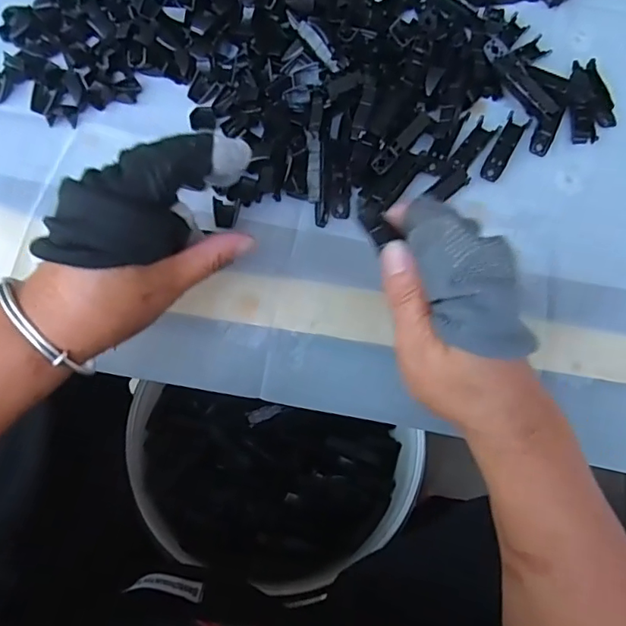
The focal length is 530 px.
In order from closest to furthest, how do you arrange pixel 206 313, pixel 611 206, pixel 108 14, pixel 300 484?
pixel 206 313 < pixel 611 206 < pixel 108 14 < pixel 300 484

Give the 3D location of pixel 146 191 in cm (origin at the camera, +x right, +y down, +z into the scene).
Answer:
(-7.8, -5.7, 25.0)

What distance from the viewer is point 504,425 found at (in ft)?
0.860

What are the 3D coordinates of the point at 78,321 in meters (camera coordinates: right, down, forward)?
(-0.112, 0.004, 0.255)

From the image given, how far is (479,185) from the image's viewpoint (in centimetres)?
39.9

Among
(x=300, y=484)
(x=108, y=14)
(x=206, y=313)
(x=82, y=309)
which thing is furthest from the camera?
(x=300, y=484)

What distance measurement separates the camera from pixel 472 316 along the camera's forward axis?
0.249 m

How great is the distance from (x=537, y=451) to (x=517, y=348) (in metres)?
0.051

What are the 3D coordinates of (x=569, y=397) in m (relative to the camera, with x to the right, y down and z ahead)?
(0.169, 0.056, 0.352)

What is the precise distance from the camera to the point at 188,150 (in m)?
0.259

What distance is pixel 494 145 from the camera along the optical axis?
0.407 meters

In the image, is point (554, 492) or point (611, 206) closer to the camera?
point (554, 492)

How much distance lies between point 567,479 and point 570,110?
299 mm

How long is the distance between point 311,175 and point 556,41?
0.853ft

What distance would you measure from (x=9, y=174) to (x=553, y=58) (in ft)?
1.438

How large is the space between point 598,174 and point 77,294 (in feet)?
1.239

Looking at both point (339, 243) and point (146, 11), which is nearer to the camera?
point (339, 243)

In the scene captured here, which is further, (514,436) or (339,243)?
(339,243)

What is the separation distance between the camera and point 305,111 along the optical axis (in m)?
0.395

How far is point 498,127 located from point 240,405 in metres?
0.366

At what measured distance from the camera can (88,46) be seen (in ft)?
1.403

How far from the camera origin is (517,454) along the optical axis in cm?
26.4

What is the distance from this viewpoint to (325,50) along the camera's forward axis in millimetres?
409
